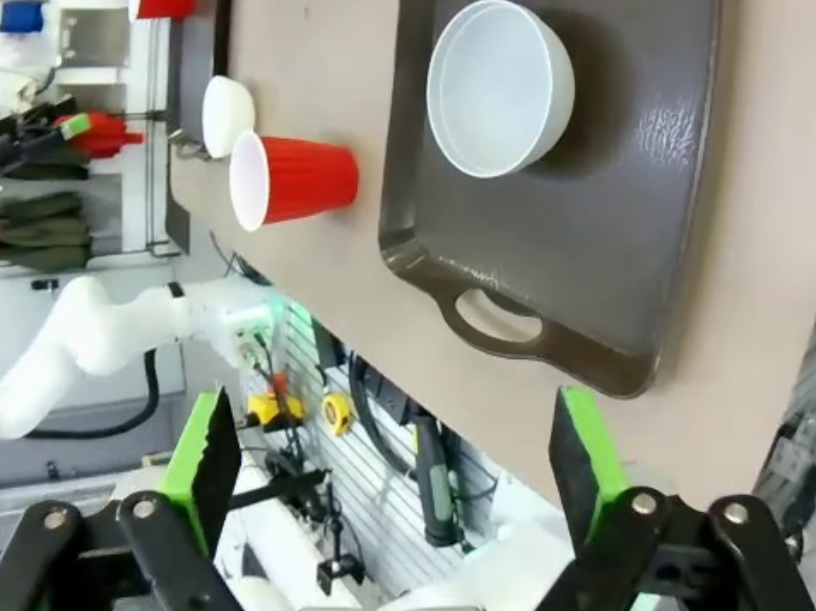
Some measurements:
Along its longest axis, how long is the red cup at (283, 180)?
Answer: The length of the red cup at (283, 180) is about 13.4 cm.
